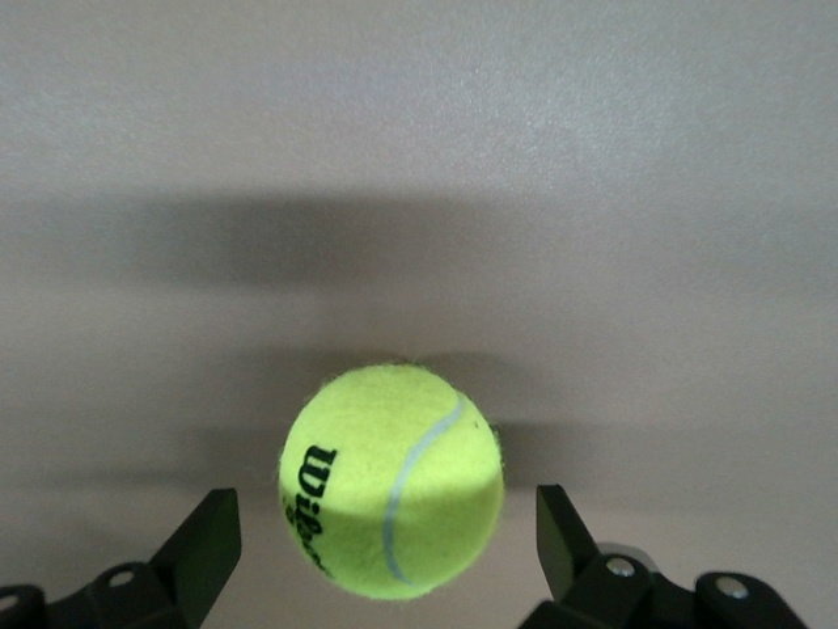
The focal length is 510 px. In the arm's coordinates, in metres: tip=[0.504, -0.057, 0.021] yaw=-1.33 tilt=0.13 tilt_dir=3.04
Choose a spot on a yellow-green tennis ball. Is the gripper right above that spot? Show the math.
Yellow-green tennis ball: pixel (390, 471)
Going straight down, the gripper lands at: (388, 501)
Offset right in the image ≈ 0.005 m
Offset up in the image ≈ 0.029 m
Image right, in the arm's axes = (cos(yaw), sin(yaw)) = (cos(-1.33), sin(-1.33)) = (0.238, -0.971)
Image up, in the arm's axes = (-sin(yaw), cos(yaw)) = (0.971, 0.238)
Move = offset right * image right + offset up * image up = 0.005 * (0.238, -0.971) + 0.029 * (0.971, 0.238) = (0.029, 0.002) m
Target = tip + move = (0.504, -0.057) + (0.029, 0.002) = (0.533, -0.055) m
Distance to move = sqrt(0.029^2 + 0.002^2) = 0.029 m
Lined up (within 0.02 m)? 0.029 >= 0.02, so no
